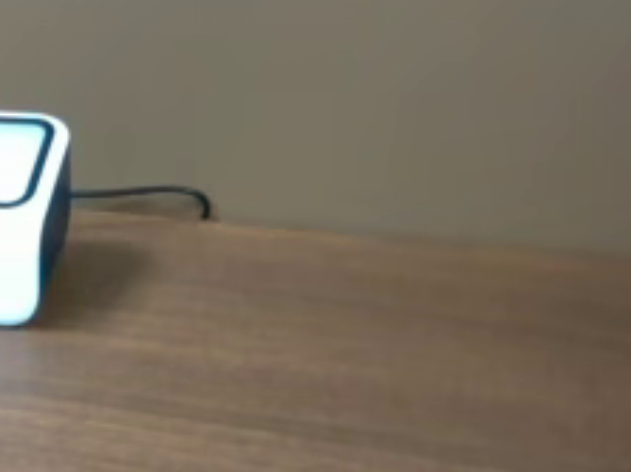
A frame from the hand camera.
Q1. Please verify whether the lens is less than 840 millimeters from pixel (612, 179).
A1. yes

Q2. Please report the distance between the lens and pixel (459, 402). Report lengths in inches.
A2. 18.4 inches

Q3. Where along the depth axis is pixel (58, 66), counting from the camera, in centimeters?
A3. 60.8 centimeters

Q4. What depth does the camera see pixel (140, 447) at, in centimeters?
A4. 40.9 centimeters

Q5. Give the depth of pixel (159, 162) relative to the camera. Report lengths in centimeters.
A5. 63.3 centimeters

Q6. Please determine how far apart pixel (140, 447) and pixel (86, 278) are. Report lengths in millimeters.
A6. 173 millimeters

